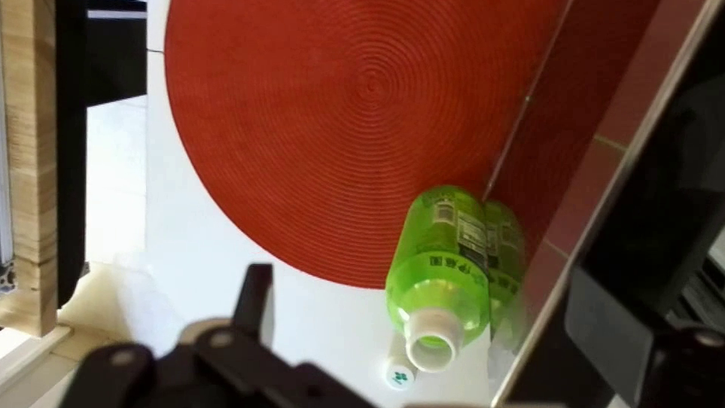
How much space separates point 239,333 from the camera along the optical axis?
0.376 ft

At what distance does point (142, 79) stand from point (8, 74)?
0.219 meters

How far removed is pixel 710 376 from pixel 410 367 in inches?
17.43

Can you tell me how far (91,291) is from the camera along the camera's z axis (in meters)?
1.537

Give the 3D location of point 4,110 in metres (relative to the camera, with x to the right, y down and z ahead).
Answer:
(-0.353, -0.093, 0.524)

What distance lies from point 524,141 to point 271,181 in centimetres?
21.8

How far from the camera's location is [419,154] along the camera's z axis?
468 mm

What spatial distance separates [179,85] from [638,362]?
1.470 ft

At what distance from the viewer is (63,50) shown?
54.3 centimetres

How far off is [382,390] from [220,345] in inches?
18.60

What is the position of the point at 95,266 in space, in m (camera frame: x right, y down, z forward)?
(-0.751, 0.175, 1.503)

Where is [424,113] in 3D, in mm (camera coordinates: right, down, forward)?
(49, -74, 457)

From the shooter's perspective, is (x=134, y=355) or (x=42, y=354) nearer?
(x=134, y=355)

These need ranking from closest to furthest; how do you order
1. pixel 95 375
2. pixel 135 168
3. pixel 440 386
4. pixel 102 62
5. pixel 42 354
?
1. pixel 95 375
2. pixel 440 386
3. pixel 102 62
4. pixel 135 168
5. pixel 42 354

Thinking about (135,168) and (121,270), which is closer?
(135,168)

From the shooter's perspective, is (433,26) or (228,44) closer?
(433,26)

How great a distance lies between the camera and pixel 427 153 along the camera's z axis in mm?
466

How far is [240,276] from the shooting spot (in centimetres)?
54.0

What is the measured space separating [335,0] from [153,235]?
0.943ft

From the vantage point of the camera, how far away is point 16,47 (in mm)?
506

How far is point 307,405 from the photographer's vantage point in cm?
8.7

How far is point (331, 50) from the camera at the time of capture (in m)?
0.455

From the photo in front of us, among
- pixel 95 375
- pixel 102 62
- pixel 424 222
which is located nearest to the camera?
pixel 95 375
